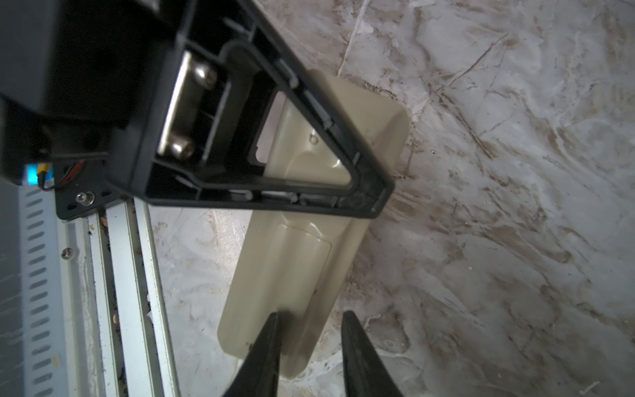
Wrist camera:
> TCP to the beige cover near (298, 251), side/vertical/depth components in centimeters?
Left: 0.4 centimetres, then up: 2.9 centimetres, then forward: 0.8 centimetres.
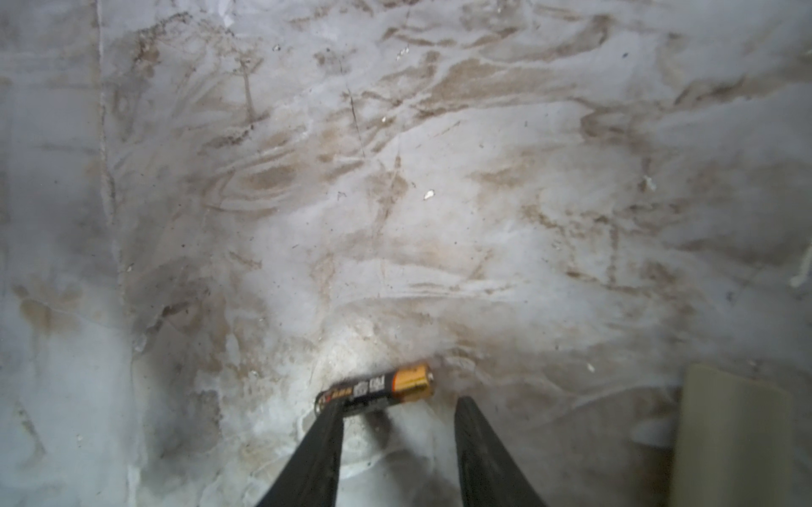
> TCP to the battery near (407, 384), side/vertical/depth components in centimeters?
Right: 0.4 centimetres, then up: 0.6 centimetres, then forward: 0.5 centimetres.
